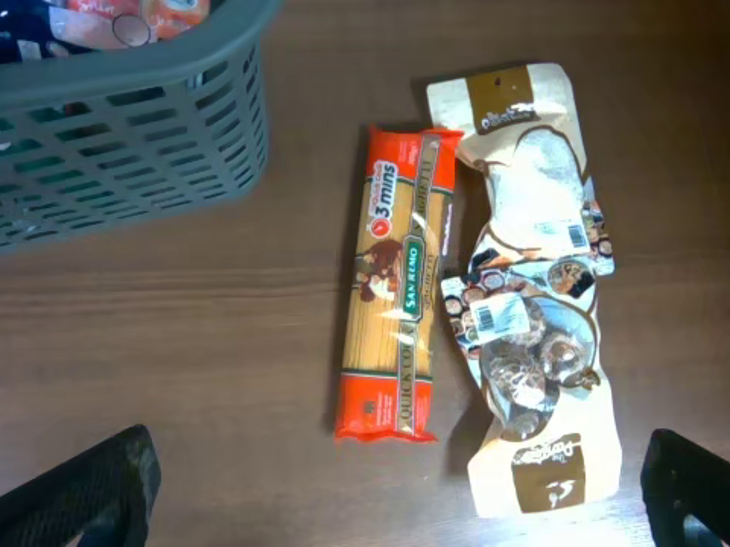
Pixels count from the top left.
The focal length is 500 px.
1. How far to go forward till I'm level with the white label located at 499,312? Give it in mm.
About 337 mm.
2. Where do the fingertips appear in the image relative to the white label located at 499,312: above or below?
Below.
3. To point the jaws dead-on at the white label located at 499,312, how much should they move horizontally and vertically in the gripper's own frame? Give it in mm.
Right 90 mm, down 156 mm.
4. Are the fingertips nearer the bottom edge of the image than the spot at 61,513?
No.
